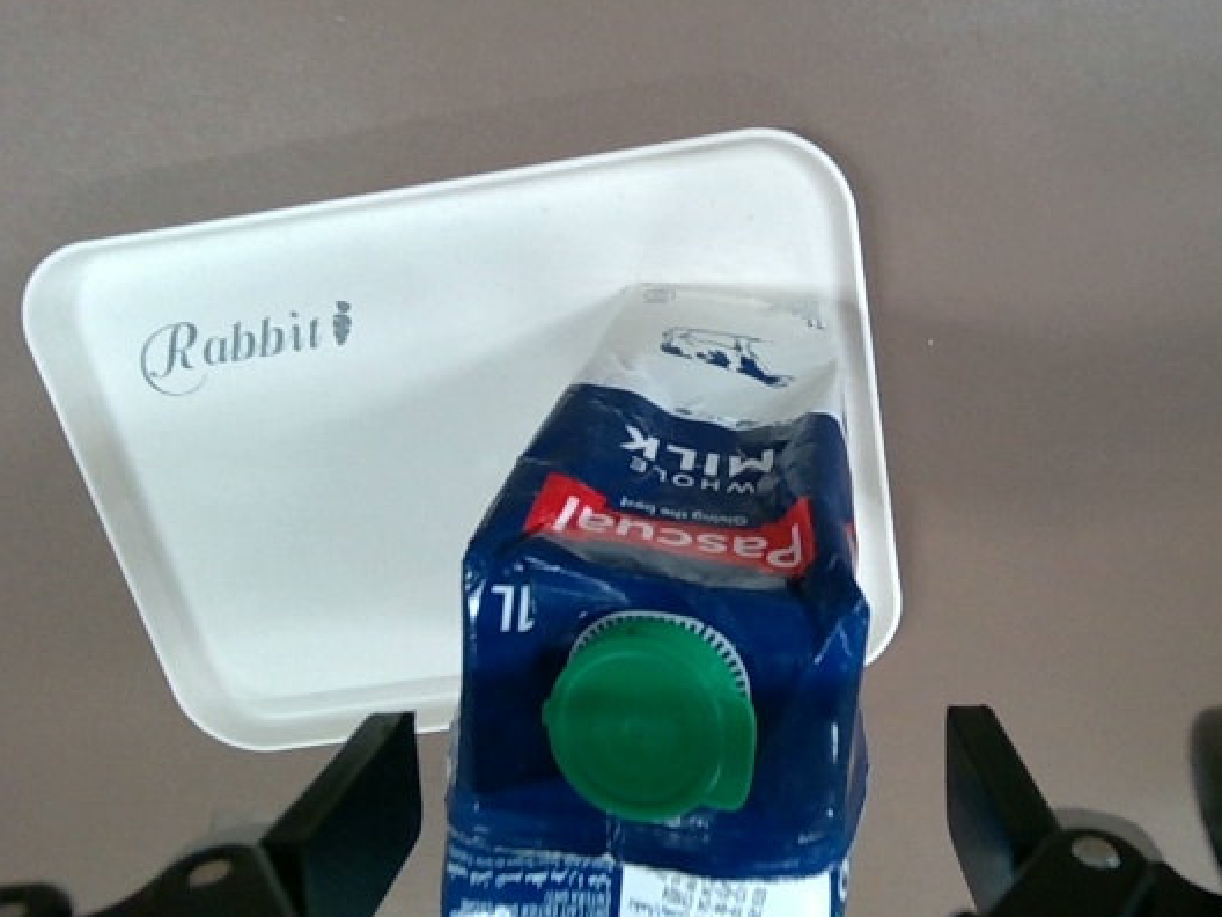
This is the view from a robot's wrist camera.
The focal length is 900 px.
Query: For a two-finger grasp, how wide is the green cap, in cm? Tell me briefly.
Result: I'd say 3.3 cm.
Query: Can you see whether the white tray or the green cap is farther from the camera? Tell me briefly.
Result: Probably the white tray.
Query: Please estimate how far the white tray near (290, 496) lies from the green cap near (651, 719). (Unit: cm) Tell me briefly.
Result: About 26.7 cm.
